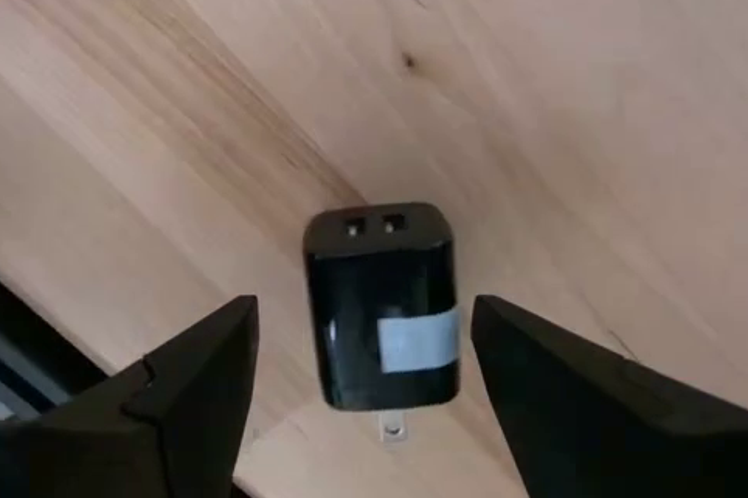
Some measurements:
**What's the straight-line gap from fingertip to the black charger block seen at column 382, row 325, in centimetres? Just the number.**
0.4

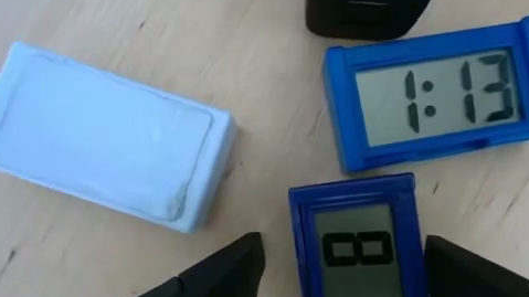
**What's the straight-line gap from fingertip to the small blue clock seen at column 364, row 277, in centimetres? Just the number.**
1.8

